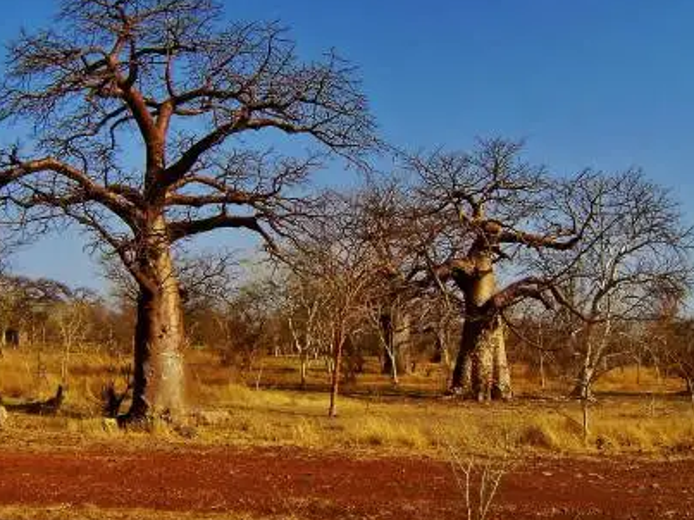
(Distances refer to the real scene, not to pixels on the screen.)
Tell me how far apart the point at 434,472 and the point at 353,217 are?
12.1m

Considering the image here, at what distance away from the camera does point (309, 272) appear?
19784 mm

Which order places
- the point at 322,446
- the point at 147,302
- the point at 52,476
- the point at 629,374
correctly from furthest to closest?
the point at 629,374 > the point at 147,302 > the point at 322,446 > the point at 52,476

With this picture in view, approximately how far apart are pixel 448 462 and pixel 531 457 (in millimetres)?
1618

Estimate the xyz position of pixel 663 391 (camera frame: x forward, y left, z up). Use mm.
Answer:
(40528, -12899, -5369)

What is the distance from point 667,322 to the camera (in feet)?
106

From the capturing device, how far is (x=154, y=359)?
18872 millimetres

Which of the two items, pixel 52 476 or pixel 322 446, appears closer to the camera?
pixel 52 476

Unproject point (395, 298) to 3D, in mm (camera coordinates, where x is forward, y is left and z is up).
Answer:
(33353, -1622, -1308)

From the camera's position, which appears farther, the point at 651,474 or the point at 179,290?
the point at 179,290

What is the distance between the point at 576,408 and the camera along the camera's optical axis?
28.1 meters

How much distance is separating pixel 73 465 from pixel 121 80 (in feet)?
26.0

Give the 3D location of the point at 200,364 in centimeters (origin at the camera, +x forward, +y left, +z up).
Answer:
(4286, 637, -454)

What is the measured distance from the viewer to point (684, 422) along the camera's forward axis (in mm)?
20838

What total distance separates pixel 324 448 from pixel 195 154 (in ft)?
20.3

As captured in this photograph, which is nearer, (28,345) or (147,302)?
(147,302)

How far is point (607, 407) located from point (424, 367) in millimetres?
25234

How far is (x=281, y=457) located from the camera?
1415 centimetres

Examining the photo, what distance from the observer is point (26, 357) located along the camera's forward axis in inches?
1614

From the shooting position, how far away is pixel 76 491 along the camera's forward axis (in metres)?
10.3

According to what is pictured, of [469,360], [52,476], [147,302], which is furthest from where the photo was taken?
[469,360]

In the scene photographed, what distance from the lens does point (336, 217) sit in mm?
19424

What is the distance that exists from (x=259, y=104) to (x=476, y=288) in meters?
17.6
